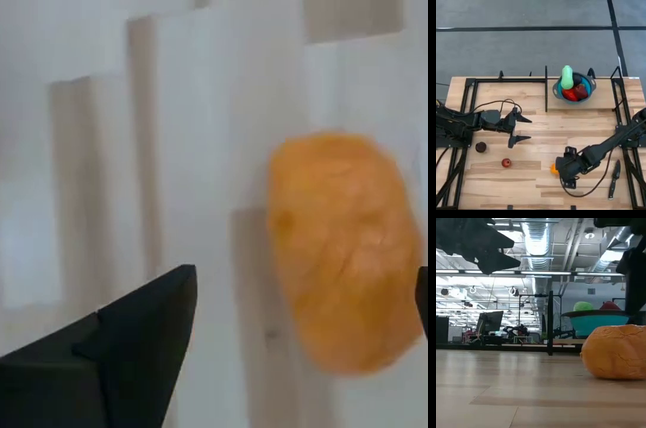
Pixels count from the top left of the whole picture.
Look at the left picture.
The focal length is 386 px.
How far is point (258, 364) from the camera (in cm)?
17.5
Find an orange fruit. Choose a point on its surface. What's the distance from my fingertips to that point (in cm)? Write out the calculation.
Where the fingertips would meet: at (309, 281), depth ~ 10.9 cm
Orange fruit: at (346, 249), depth ~ 12.8 cm
Ahead = object depth - fingertip depth = 12.8 - 10.9 = 1.9 cm
Right of the fingertips ~ 1.4 cm
Down from the fingertips ~ -0.8 cm
Distance = sqrt(ahead**2 + right**2 + down**2) = sqrt(1.9**2 + 1.4**2 + (-0.8)**2) = 2.5 cm
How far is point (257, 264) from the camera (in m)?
0.177
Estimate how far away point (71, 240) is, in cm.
18.7
